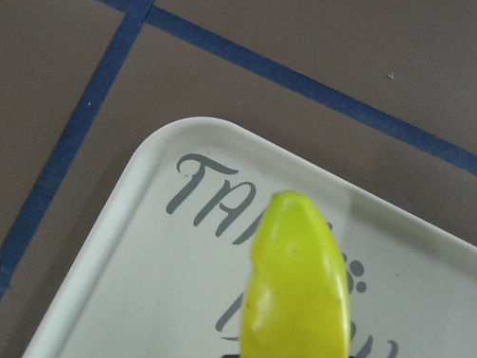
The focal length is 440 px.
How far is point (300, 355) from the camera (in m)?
0.122
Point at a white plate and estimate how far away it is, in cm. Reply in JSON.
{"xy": [148, 295], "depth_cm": 19.2}
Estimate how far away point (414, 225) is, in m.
0.208
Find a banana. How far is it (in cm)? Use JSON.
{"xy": [294, 311], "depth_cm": 12.3}
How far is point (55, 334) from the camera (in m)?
0.183
